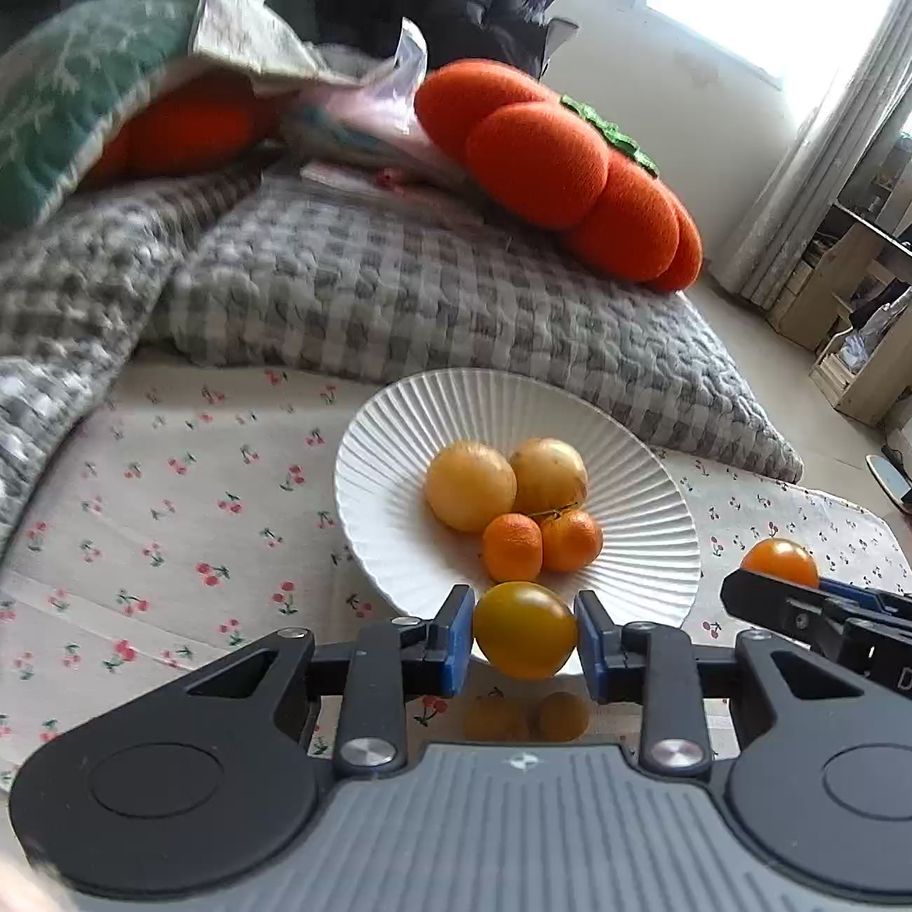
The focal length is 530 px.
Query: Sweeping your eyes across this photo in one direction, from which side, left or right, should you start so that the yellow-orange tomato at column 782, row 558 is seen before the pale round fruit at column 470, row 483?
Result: Right
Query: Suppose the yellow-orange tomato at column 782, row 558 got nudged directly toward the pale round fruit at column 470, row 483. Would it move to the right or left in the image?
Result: Left
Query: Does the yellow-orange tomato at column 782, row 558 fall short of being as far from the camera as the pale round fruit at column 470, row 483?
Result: Yes
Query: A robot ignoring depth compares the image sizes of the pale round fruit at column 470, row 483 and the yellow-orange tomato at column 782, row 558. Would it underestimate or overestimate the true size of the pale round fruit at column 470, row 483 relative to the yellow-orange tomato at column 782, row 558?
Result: Underestimate
